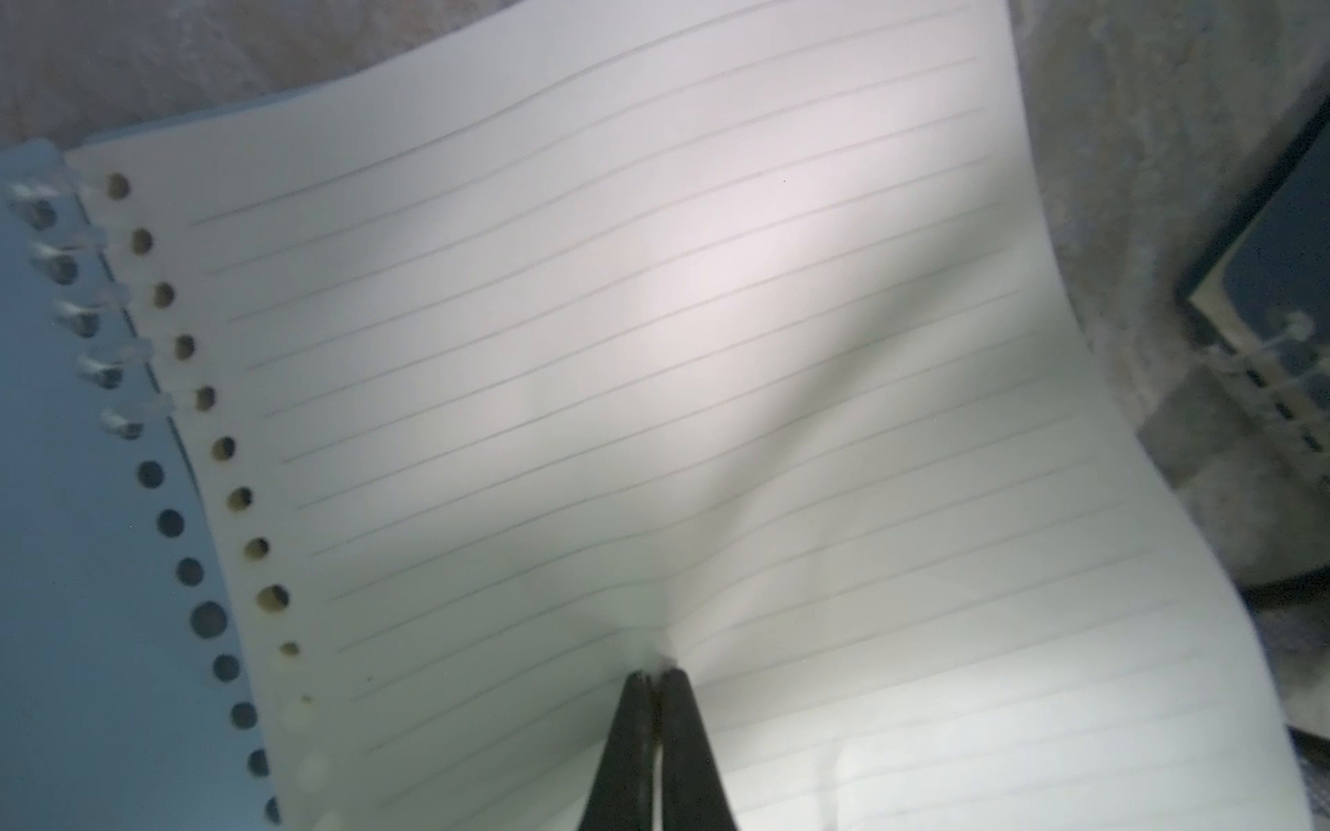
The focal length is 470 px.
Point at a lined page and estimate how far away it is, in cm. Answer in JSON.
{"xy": [639, 370], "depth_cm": 8.6}
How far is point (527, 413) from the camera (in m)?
0.09
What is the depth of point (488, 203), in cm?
8.3
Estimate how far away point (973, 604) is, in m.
0.09
